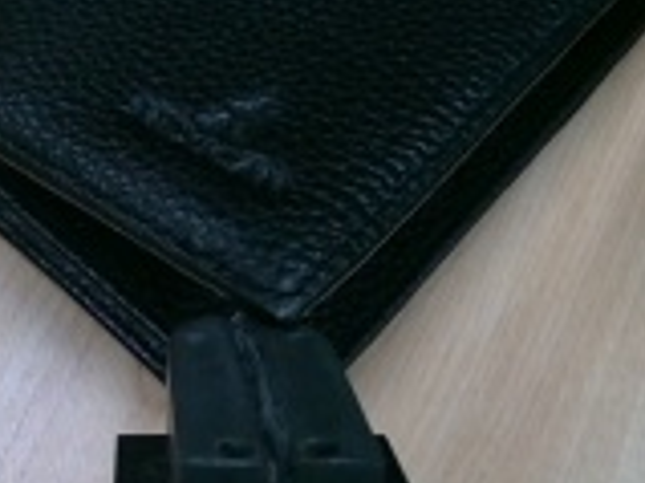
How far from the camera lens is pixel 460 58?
0.403ft

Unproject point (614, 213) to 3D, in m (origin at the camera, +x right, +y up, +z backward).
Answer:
(0.050, 0.004, -0.169)

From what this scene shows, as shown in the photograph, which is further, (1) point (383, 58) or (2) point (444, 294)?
(2) point (444, 294)

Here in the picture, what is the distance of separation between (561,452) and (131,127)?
0.086m

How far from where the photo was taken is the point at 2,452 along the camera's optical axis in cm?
12.3

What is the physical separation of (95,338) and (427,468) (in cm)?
5.6

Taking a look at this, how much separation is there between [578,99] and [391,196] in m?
0.081

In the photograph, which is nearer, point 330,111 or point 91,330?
point 330,111

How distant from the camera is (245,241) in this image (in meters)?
0.098

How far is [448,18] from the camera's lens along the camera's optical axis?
129 millimetres

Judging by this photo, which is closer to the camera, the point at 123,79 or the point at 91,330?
the point at 123,79

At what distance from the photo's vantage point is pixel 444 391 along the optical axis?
146 mm

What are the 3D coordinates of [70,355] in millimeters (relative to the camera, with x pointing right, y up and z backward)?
(-39, -18, -133)

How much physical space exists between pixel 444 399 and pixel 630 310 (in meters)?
0.038

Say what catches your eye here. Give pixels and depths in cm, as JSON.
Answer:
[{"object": "wallet", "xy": [346, 42], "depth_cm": 12.4}]

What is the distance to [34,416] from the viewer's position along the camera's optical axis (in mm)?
127

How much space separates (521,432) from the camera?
14.6 cm

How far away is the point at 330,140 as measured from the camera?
0.109 meters
